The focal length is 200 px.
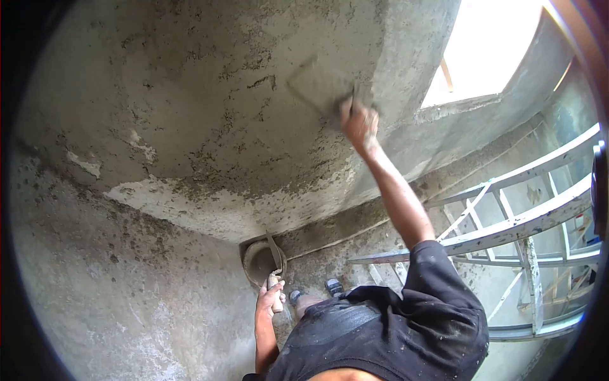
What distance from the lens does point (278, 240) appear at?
140.3 cm

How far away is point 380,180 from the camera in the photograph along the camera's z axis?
15.71 inches

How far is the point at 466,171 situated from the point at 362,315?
184.1 cm

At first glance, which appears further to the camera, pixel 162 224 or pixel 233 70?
pixel 162 224

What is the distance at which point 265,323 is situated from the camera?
447 millimetres

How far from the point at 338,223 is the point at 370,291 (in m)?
1.018

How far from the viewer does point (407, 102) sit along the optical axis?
488mm

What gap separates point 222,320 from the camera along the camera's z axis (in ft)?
2.184

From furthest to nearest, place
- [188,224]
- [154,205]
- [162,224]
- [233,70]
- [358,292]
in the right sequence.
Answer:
[188,224] > [162,224] > [154,205] > [358,292] > [233,70]

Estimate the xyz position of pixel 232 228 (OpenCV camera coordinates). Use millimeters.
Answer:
(-378, 190, 915)

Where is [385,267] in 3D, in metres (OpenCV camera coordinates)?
(0.595, 0.591, 1.326)

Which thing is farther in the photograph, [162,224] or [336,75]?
[162,224]

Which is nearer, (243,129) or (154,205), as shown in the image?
(243,129)

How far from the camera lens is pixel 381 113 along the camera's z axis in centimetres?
49.1

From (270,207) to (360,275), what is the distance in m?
0.951

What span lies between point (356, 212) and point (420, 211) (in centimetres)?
106.9

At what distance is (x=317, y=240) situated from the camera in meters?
1.370

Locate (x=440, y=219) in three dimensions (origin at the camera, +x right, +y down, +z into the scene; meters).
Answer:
(1.181, 0.260, 1.429)

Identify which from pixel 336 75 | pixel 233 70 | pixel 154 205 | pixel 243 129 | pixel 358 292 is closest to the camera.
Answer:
pixel 233 70

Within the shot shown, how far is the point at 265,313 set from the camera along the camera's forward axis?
18.50 inches

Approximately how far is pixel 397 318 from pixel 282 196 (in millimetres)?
645

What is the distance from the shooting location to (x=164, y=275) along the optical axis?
1.562 feet

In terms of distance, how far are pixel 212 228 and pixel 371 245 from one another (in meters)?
1.148
